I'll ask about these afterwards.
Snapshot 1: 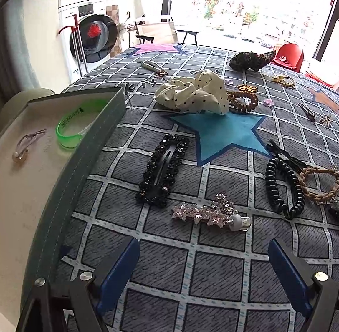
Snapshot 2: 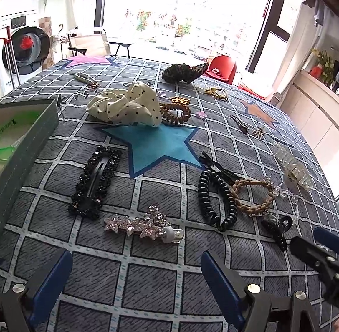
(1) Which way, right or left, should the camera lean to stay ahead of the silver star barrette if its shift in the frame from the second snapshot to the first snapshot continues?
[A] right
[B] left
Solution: [A] right
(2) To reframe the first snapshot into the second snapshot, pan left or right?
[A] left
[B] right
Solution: [B] right
